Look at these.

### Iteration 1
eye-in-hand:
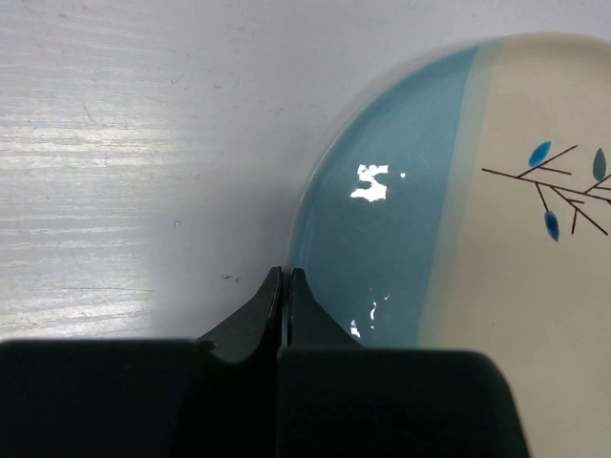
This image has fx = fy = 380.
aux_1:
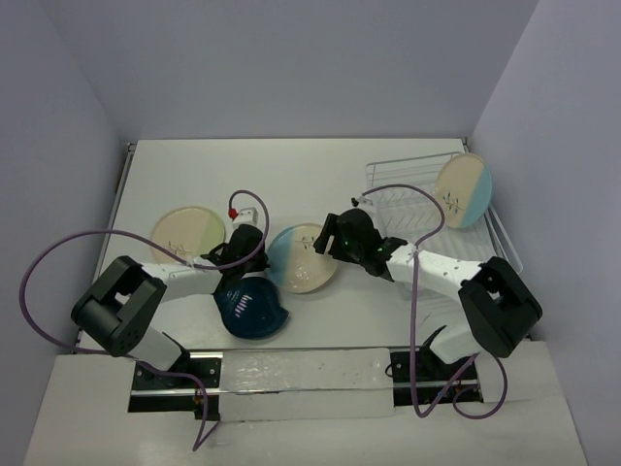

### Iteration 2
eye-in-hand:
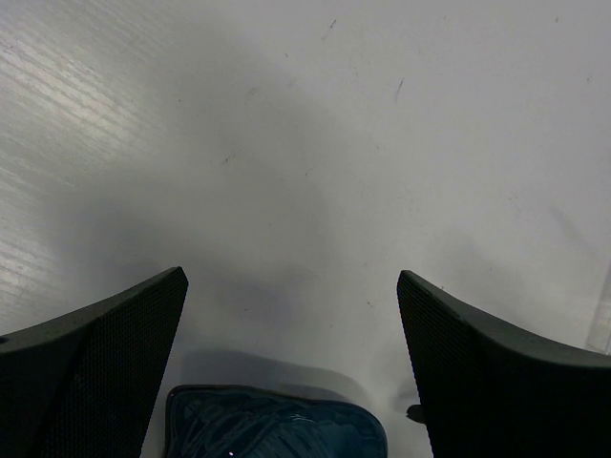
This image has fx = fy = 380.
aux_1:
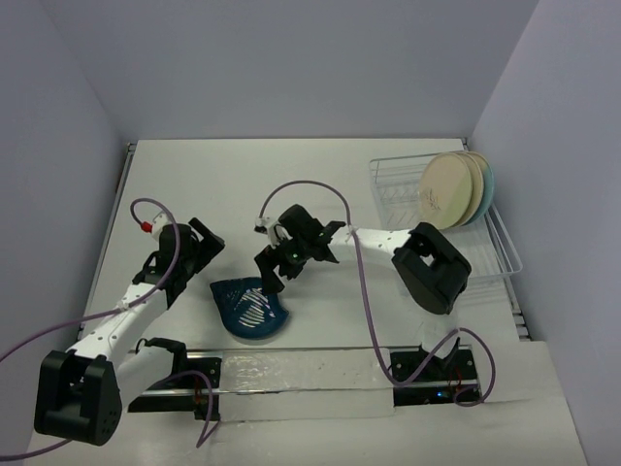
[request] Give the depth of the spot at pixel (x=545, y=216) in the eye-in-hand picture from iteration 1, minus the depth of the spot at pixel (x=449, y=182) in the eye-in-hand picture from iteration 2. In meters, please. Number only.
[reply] -0.126
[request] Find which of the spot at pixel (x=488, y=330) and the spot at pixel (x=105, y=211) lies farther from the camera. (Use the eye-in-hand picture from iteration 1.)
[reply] spot at pixel (x=488, y=330)
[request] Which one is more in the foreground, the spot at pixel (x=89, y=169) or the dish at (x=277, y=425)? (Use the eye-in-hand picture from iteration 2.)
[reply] spot at pixel (x=89, y=169)
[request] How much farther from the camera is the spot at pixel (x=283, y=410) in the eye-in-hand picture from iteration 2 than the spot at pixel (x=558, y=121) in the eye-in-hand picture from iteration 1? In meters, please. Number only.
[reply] 0.045
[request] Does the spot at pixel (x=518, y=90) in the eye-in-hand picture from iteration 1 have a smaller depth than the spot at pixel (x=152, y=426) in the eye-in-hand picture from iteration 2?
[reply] Yes.
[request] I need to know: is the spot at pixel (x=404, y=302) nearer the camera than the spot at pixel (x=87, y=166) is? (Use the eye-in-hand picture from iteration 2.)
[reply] Yes.
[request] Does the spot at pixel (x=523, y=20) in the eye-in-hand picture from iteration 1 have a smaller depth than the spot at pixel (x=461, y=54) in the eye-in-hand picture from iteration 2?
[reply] Yes.
